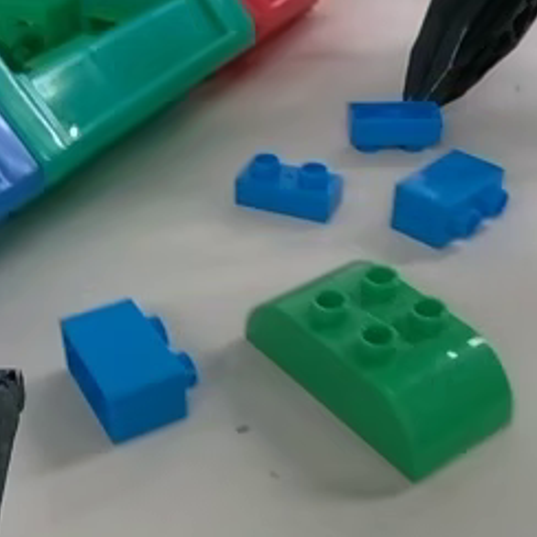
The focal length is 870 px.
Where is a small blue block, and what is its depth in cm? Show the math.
Pixel: (135, 381)
Edge pixels: (82, 392), (167, 342)
Apparent span = √((167 − 82)² + (392 − 342)²) = 99 px
Real span ≈ 2.2 cm
Depth = focal length × real span ÷ apparent span = 870 × 2.2 ÷ 99 = 19.3 cm
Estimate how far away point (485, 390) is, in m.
0.19
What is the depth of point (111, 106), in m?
0.25
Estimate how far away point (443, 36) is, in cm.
30.6
